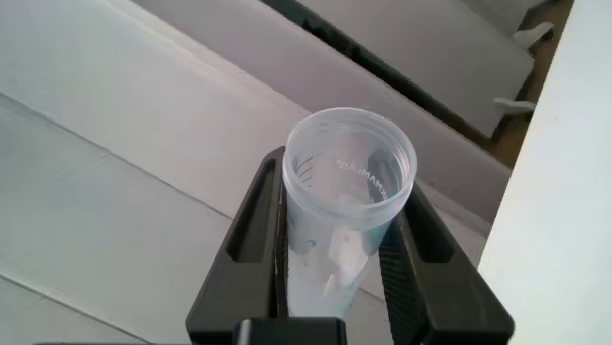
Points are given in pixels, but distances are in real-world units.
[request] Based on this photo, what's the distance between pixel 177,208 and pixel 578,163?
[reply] ~37.8 inches
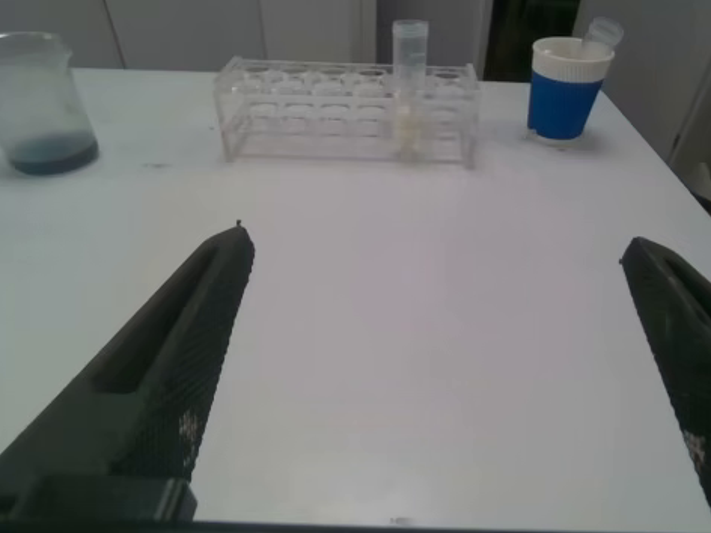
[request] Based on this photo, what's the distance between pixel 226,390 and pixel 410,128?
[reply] ~11.5 inches
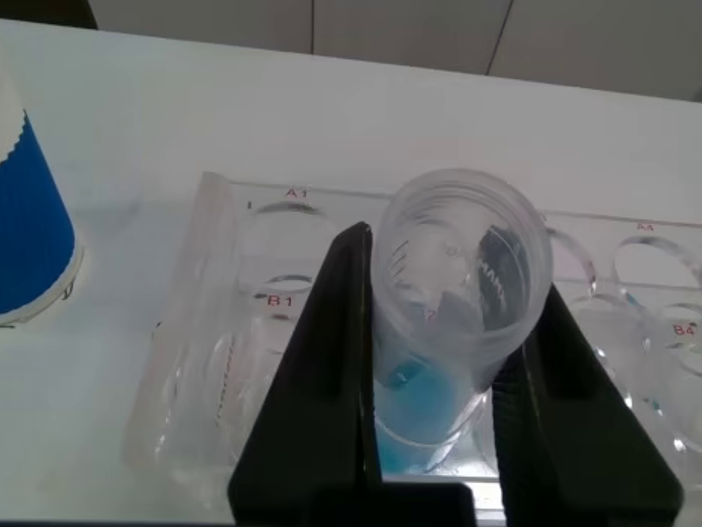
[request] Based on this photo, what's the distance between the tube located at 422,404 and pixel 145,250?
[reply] ~5.8 inches
